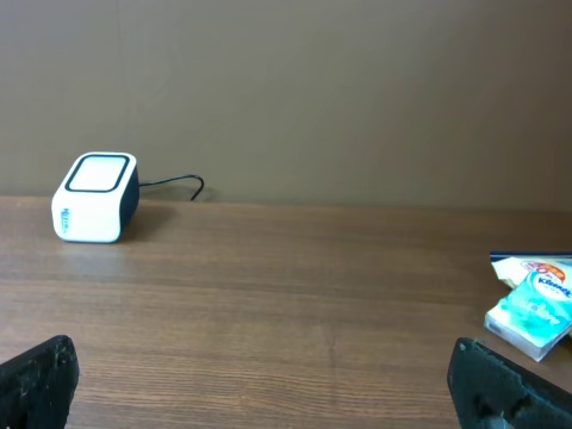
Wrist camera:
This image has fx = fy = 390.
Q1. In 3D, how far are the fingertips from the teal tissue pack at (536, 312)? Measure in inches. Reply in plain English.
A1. I estimate 14.2 inches.

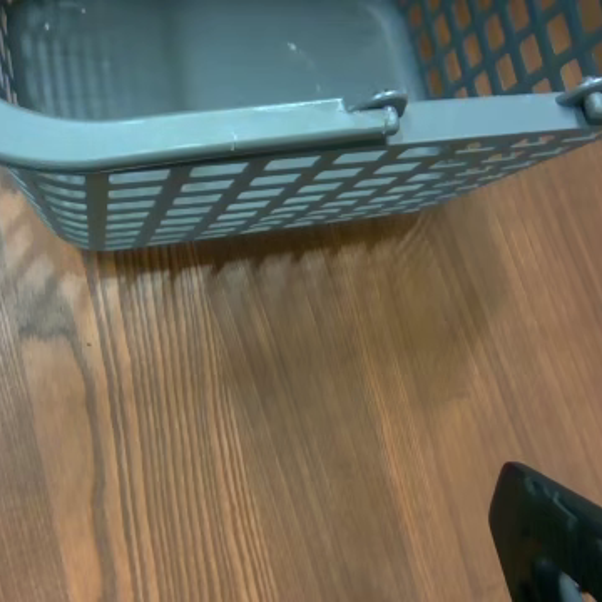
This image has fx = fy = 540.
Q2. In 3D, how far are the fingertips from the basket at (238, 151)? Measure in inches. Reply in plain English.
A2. I estimate 4.6 inches.

